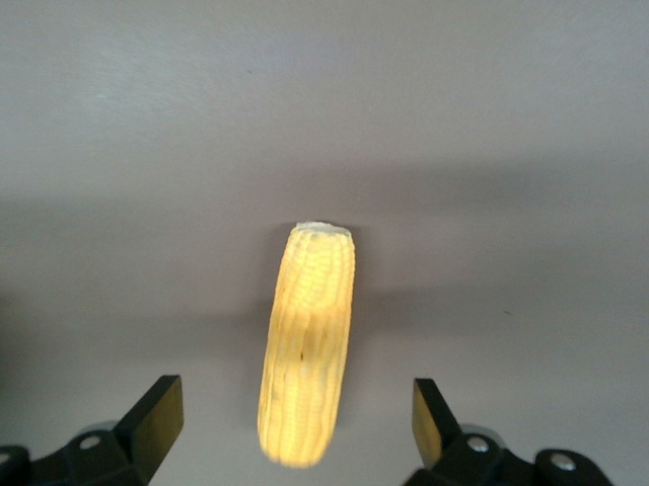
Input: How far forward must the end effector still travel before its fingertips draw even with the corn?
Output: 5.2 cm.
